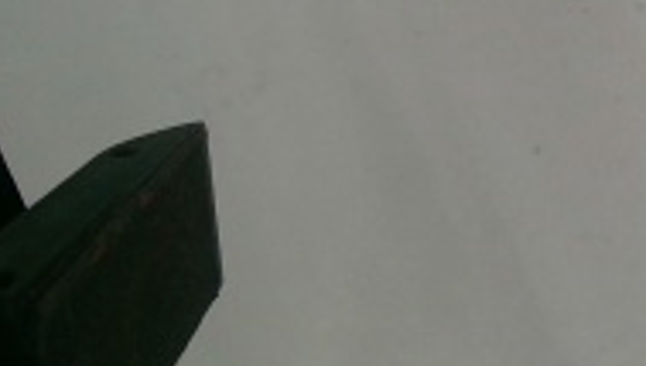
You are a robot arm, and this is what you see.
How much distance separates the camera from the surface at <582, 165>?
The scene depth at the surface at <582, 165> is 25.8 cm.
How far from the surface at <377, 35> is the surface at <582, 165>?
The actual distance between the surface at <582, 165> and the surface at <377, 35> is close to 8.7 cm.
Give me the depth of the surface at <377, 35>.
The scene depth at the surface at <377, 35> is 25.7 cm.
Quick one: depth of the surface at <575, 186>?
The distance from the camera to the surface at <575, 186> is 25.9 cm.
From the viewpoint of this shot, is the surface at <469, 186> under 10 cm away? Answer yes or no.
no
depth of the surface at <493, 254>
The depth of the surface at <493, 254> is 26.3 cm.
